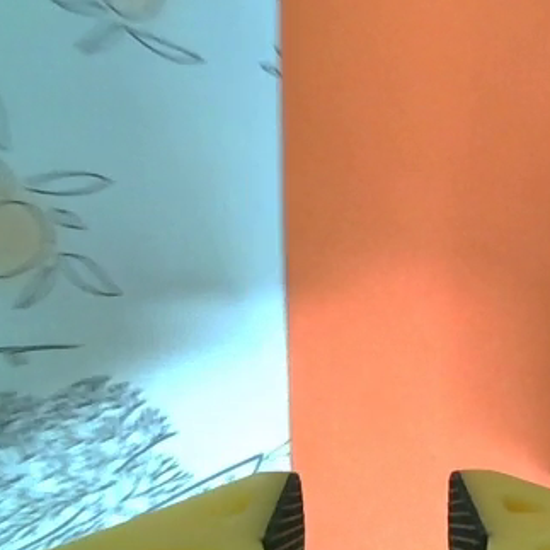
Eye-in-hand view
Operator: What's the planar correction from the current tool axis to the orange sheet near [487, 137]? Use a full sentence.
Robot: Getting the TCP in line with the orange sheet takes 0.02 m to the right and 0.04 m up.
Operator: Going 0.14 m along the direction the fingers point: short of the orange sheet still? Return a boolean.
Robot: False
